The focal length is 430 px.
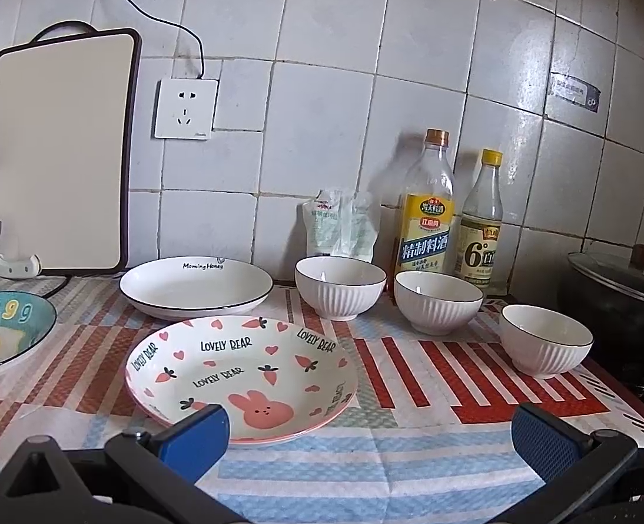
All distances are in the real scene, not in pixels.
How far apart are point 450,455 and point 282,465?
13.0cm

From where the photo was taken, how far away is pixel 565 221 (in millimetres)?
719

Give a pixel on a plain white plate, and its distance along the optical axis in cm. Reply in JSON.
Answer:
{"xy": [197, 287], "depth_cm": 59.0}

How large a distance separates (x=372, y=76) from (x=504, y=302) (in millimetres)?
428

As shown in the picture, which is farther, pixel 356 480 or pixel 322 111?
pixel 322 111

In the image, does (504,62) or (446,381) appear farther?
(504,62)

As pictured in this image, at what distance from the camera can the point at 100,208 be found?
583 mm

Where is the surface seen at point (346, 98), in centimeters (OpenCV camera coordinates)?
(3.2, -24.3, 62.3)

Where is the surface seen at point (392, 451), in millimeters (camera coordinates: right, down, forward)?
(53, 146, 314)

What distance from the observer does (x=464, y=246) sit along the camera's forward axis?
646 millimetres

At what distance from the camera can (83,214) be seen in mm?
580

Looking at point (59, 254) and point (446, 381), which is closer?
point (446, 381)

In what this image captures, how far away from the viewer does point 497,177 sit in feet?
2.08

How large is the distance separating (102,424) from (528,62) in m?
0.77

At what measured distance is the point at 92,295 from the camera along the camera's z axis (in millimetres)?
539

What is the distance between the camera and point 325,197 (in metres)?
0.66

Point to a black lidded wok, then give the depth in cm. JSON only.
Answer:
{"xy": [628, 302], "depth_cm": 50.0}

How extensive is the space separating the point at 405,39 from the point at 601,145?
41.7 cm

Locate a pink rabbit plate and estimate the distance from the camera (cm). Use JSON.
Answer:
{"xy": [243, 376], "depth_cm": 38.8}

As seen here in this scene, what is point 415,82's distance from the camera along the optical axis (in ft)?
2.05
